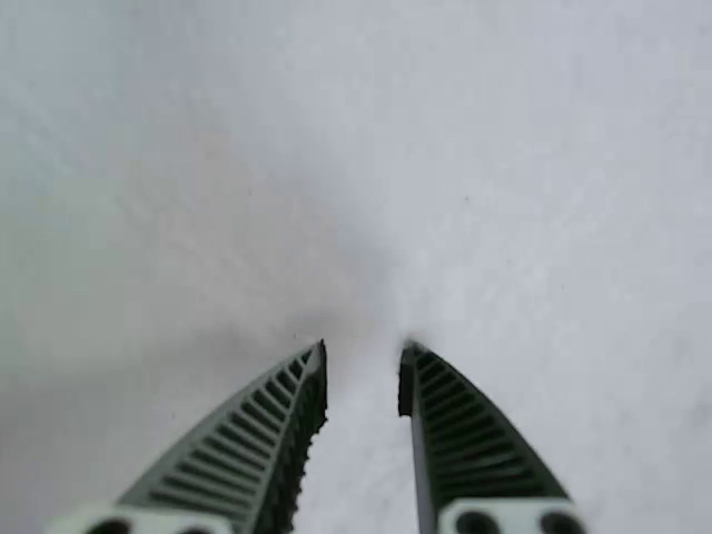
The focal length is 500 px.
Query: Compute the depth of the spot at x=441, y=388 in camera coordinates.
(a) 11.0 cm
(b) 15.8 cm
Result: a
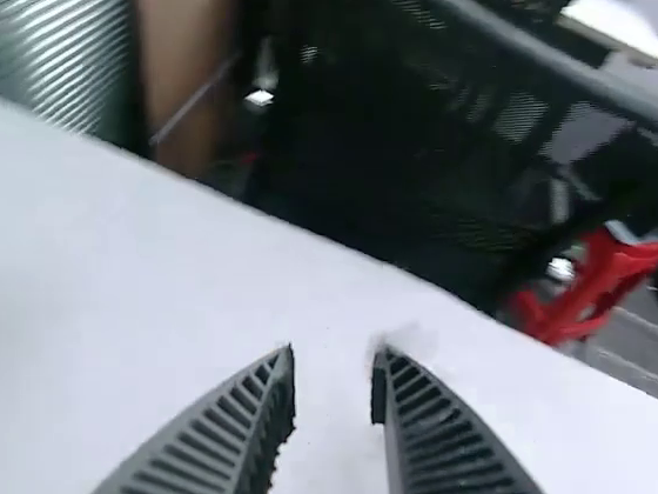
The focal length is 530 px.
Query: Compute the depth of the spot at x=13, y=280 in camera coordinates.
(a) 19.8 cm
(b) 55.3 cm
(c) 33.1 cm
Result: c
